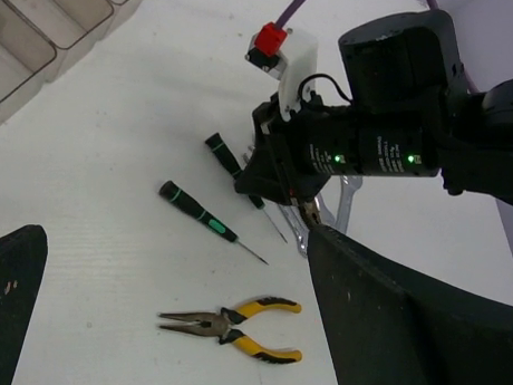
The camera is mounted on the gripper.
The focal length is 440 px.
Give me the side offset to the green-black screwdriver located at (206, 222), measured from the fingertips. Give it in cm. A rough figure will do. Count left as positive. -2
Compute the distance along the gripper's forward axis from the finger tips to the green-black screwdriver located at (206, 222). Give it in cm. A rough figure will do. 17
